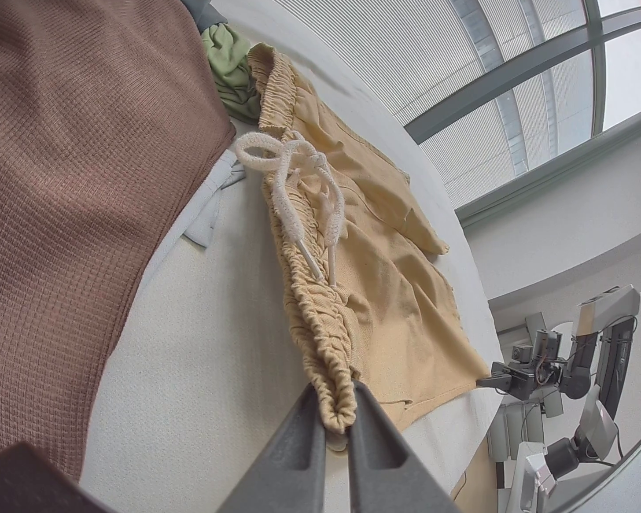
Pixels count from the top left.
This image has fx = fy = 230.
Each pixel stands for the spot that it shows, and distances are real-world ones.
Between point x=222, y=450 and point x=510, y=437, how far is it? roughly 104.2 in
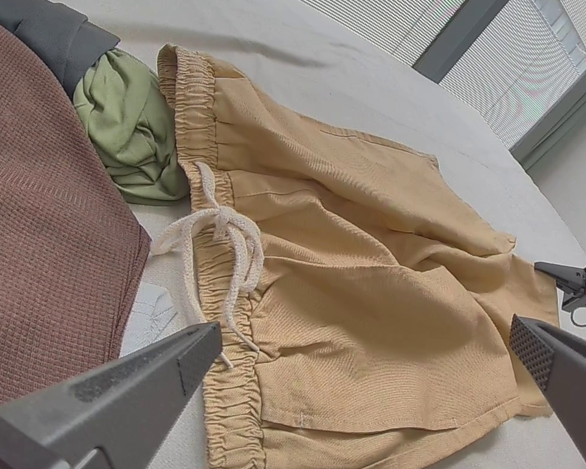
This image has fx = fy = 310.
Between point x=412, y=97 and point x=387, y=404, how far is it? roughly 31.8 in
